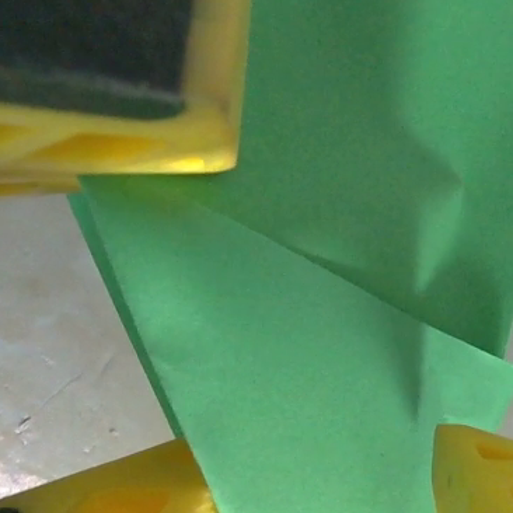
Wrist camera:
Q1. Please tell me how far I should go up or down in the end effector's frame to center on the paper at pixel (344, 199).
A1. up by 1.3 in

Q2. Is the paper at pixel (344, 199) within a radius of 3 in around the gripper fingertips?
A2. yes

